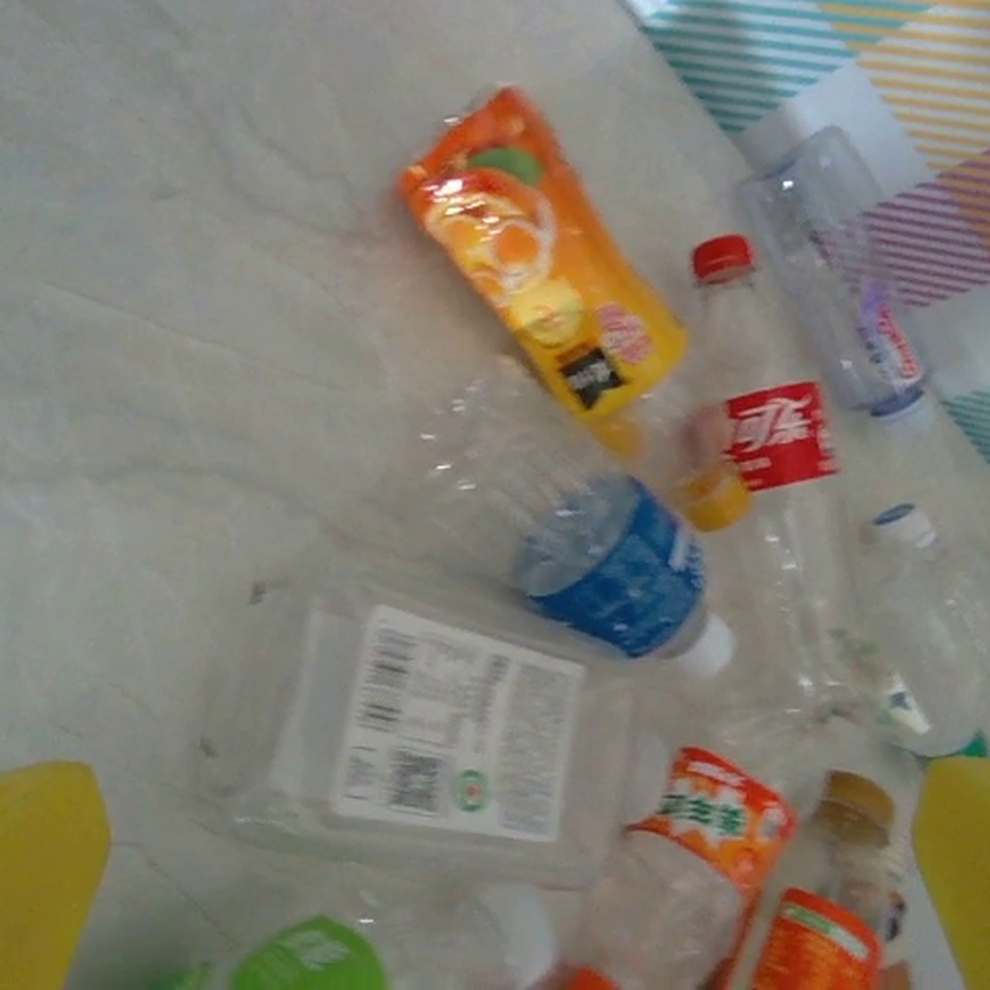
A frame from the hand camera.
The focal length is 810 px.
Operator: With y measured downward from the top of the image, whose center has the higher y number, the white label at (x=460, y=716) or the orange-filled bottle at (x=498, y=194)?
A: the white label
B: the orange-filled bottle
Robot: A
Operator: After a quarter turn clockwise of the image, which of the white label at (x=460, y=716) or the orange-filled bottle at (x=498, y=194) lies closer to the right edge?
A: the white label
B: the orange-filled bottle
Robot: B
